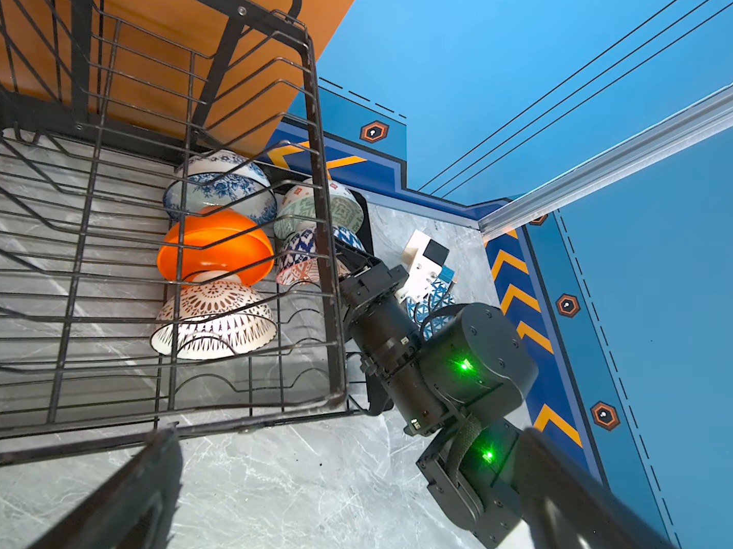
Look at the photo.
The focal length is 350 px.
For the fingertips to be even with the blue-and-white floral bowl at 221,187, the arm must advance 285 mm.
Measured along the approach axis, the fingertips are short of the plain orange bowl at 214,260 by 251 mm.
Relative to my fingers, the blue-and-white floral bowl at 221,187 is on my left.
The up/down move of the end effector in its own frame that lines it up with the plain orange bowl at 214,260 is 77 mm down.
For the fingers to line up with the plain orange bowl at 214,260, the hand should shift 135 mm left.
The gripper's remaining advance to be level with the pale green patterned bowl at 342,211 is 350 mm.
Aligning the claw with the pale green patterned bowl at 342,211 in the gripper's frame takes 5 mm left and 65 mm down.
